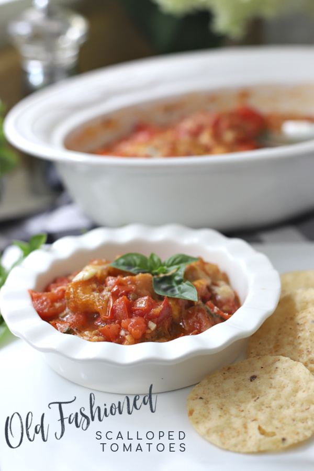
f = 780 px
The green basil sprig at (161, 273): how long in centimeters? Digits only.
Answer:
4.2
Width across the basil leaf at (175, 286), please. Use centimeters. Digits only.
Answer:
1.5
